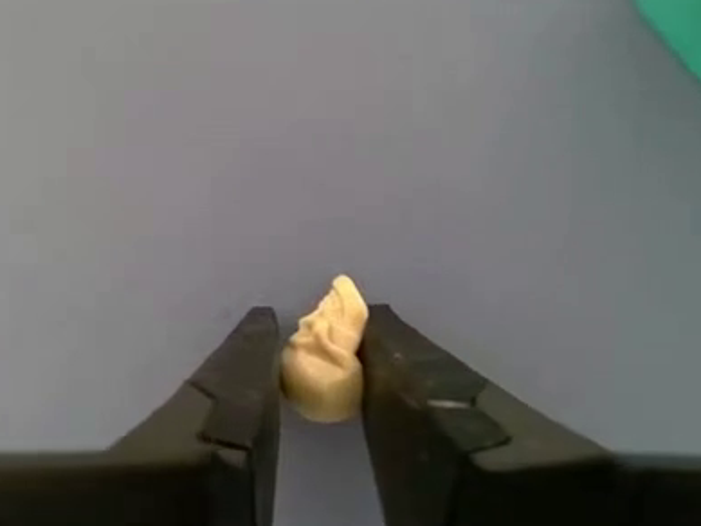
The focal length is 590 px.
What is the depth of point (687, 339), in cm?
10.1
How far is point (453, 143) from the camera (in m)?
0.108
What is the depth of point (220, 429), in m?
0.062
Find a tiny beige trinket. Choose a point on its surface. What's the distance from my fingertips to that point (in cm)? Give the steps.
Where the fingertips would meet: pixel (321, 338), depth ~ 10.9 cm
Tiny beige trinket: pixel (323, 350), depth ~ 9.3 cm
Forward = object depth - fingertip depth = 9.3 - 10.9 = -1.6 cm
Right of the fingertips ~ -0.1 cm
Down from the fingertips ~ -0.1 cm
Straight-line distance = sqrt(forward**2 + right**2 + down**2) = sqrt((-1.6)**2 + (-0.1)**2 + (-0.1)**2) = 1.6 cm
